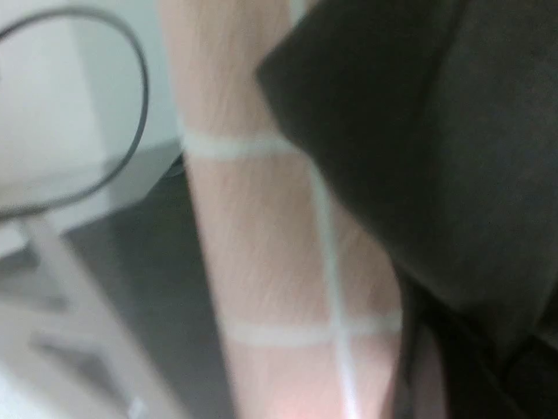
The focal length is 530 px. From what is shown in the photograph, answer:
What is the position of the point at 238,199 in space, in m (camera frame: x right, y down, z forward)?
(-0.008, -0.002, 0.106)

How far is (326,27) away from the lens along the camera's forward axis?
0.315 feet

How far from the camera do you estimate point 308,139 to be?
10.1cm

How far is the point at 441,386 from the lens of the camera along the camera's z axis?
0.085 meters

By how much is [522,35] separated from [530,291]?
0.165 ft

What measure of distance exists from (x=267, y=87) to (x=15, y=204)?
0.259 m

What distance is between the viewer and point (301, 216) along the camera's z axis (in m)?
0.107

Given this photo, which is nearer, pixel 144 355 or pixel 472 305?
pixel 472 305

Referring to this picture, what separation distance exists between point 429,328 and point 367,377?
24mm

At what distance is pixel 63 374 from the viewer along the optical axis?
210 millimetres

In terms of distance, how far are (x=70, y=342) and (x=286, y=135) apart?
0.173 metres

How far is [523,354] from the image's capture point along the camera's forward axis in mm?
91

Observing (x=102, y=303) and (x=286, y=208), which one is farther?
(x=102, y=303)

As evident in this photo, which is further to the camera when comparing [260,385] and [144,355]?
[144,355]

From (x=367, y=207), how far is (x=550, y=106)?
0.039 m

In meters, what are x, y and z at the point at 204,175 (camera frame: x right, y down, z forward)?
(-0.015, -0.007, 0.106)

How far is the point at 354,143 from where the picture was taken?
102mm

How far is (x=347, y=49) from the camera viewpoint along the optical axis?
0.318 feet

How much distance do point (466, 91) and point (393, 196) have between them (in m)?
0.024

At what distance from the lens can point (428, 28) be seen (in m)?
0.099

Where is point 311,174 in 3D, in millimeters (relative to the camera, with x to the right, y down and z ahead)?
(6, -7, 104)
